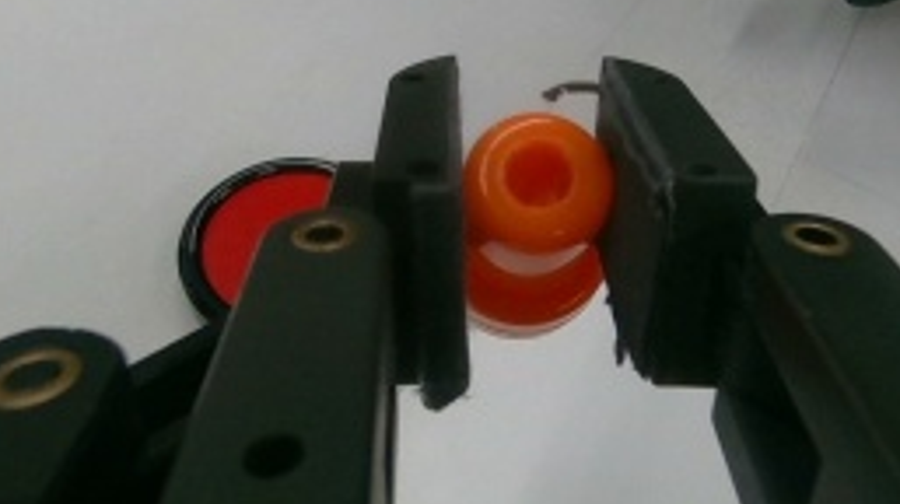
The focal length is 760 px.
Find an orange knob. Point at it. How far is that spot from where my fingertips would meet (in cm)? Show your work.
Where the fingertips would meet: at (509, 163), depth ≈ 10.8 cm
Orange knob: at (534, 187), depth ≈ 10.7 cm
Forward = object depth − fingertip depth = 10.7 − 10.8 = -0.1 cm
Right of the fingertips ≈ 0.3 cm
Down from the fingertips ≈ 0.3 cm
Straight-line distance = √(forward² + right² + down²) = √((-0.1)² + 0.3² + 0.3²) = 0.4 cm
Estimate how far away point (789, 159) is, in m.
0.301
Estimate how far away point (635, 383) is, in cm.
23.1
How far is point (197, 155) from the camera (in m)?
0.264
